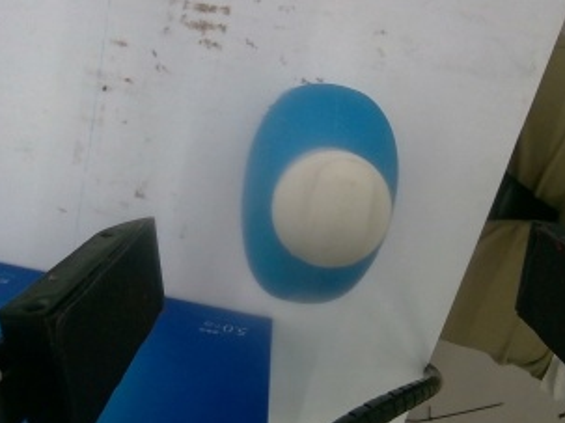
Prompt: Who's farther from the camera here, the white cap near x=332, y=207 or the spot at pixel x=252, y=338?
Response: spot at pixel x=252, y=338

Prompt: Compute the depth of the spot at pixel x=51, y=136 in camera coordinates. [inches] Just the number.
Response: 11.3

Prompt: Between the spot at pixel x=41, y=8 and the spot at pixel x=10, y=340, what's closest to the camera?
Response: spot at pixel x=10, y=340

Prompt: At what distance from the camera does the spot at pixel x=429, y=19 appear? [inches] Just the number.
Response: 10.6

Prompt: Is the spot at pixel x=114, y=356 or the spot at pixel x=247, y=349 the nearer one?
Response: spot at pixel x=114, y=356

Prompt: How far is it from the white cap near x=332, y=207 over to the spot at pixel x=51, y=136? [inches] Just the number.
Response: 10.3

